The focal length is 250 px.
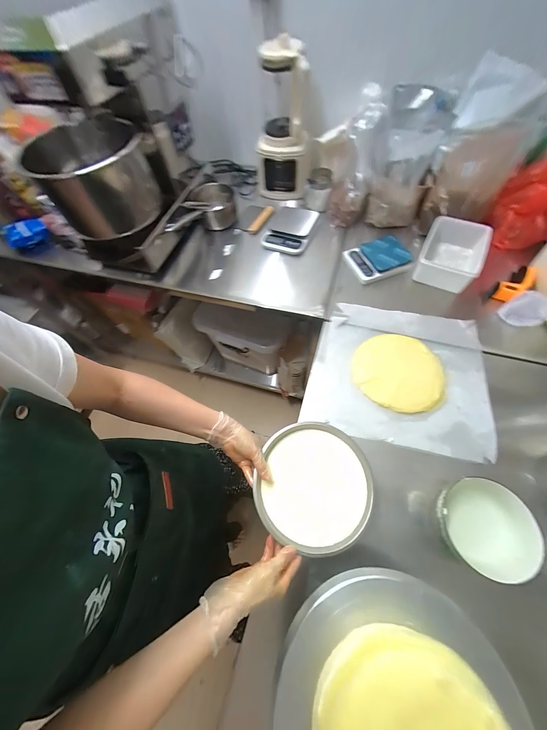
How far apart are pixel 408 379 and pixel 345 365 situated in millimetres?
147

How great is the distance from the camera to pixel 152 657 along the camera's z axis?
0.982ft

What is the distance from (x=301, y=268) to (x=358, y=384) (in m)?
0.432

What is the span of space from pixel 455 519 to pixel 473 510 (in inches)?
1.42

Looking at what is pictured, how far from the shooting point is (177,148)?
32.54 inches

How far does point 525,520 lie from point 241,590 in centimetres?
46.9

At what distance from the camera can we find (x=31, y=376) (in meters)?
0.242

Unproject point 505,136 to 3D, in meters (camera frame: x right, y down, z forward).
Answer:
(0.550, -0.541, 0.590)

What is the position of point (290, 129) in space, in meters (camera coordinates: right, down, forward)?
(0.058, -0.781, 0.827)

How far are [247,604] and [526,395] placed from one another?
829mm

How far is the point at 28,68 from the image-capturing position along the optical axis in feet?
1.685

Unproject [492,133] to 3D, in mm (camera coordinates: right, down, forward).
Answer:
(514, -543, 585)

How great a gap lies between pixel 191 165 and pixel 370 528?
147.8cm

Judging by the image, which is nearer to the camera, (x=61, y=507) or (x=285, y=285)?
(x=61, y=507)

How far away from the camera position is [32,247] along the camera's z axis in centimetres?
96.6

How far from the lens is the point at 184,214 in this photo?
88.4 cm

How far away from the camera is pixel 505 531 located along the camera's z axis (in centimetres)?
42.5

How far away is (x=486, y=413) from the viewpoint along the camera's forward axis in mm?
540

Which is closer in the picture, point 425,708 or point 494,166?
point 425,708

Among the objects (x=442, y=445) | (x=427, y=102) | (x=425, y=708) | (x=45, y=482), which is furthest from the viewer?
(x=427, y=102)

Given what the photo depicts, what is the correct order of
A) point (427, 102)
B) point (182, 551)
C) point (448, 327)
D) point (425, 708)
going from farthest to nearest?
point (427, 102)
point (448, 327)
point (182, 551)
point (425, 708)

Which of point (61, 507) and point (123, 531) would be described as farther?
point (123, 531)

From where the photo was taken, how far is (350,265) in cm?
76.4
